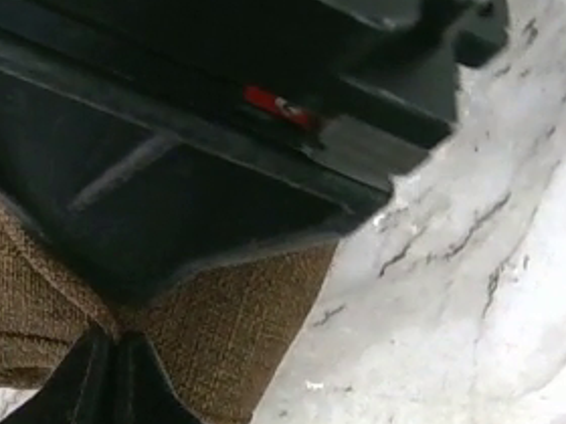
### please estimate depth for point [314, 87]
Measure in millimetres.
Around 62 mm.

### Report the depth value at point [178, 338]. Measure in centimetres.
Around 14 cm.

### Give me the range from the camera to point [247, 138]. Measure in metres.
Around 0.08 m.

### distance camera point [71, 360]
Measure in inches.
Around 5 in.

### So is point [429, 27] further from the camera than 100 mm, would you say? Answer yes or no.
No.

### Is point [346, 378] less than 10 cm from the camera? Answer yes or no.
No.

